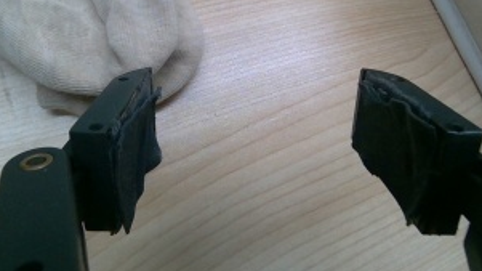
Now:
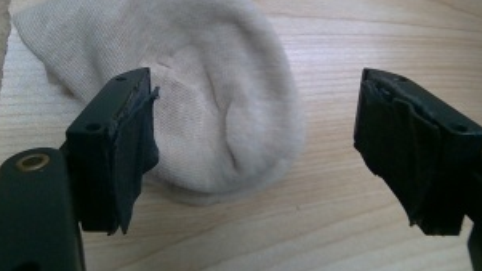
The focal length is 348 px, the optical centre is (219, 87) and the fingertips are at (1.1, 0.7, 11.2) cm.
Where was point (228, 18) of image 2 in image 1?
out of view
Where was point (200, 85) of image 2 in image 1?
[85, 7]
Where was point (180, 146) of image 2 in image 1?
[70, 59]
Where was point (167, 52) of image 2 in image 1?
out of view
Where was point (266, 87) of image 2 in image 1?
out of view
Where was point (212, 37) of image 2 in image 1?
out of view
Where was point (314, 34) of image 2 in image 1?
out of view
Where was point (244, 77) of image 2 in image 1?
out of view
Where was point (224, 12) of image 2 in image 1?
out of view
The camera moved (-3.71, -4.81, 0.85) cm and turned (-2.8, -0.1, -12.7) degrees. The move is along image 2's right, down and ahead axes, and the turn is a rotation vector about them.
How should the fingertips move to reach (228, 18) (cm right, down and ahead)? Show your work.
Match in image 1: out of view, so can't triangulate
Depth by eye ~ 12.7 cm
Right of the camera = (x - centre x) * depth / focal length = (228 - 219) * 12.7 / 348 = 0.3 cm
Down from the camera = (y - centre y) * depth / focal length = (18 - 87) * 12.7 / 348 = -2.5 cm
Offset = (right, down, depth) - fingertips = (0.3, -2.5, 12.7) - (1.1, 0.7, 11.2) = (-0.8, -3.2, 1.5) cm
Would the fingertips close on that exact spot? no
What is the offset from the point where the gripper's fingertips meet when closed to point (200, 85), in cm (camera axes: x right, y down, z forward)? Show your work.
Match in image 1: (85, 7)
Lens distortion: small
Without the rotation = (85, 7) rotated by (2.8, 0.1, 12.7) degrees = (107, -39)
Disparity in y = -39 - 85 = -124 px
Pixels from centre = -39 - 87 = -126 px
Depth = (focal length * move down - pixels from centre * move ahead) / disparity = (348 * (-4.81) - (-126) * 0.85) / (-124) = (-1673.88 - (-107.1)) / (-124) = -1566.78 / (-124) = 12.6 cm
Right of the camera = (x - centre x) * depth / focal length = (200 - 219) * 12.6 / 348 = -0.7 cm
Down from the camera = (y - centre y) * depth / focal length = (85 - 87) * 12.6 / 348 = -0.1 cm
Offset = (right, down, depth) - fingertips = (-0.7, -0.1, 12.6) - (1.1, 0.7, 11.2) = (-1.8, -0.8, 1.4) cm
Would the fingertips close on that exact spot? no
